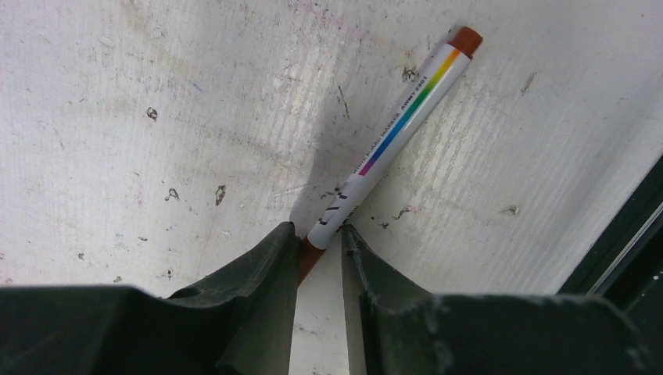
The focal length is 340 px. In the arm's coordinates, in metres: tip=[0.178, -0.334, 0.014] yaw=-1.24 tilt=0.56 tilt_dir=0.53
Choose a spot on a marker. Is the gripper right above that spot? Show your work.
Marker: pixel (447, 66)
Going straight down, the gripper lands at: (317, 230)
Gap right in the image ≈ 0.047 m
Gap up in the image ≈ 0.069 m
Image right, in the arm's axes = (cos(yaw), sin(yaw)) = (cos(-1.24), sin(-1.24)) = (0.325, -0.946)
Image up, in the arm's axes = (-sin(yaw), cos(yaw)) = (0.946, 0.325)
Move = gap right × image right + gap up × image up = 0.047 × (0.325, -0.946) + 0.069 × (0.946, 0.325) = (0.081, -0.022) m
Target = tip + move = (0.178, -0.334) + (0.081, -0.022) = (0.259, -0.356) m
Distance to move = √(0.081² + (-0.022)²) = 0.084 m
Lined up (within 0.02 m)? 0.084 ≥ 0.02, so no
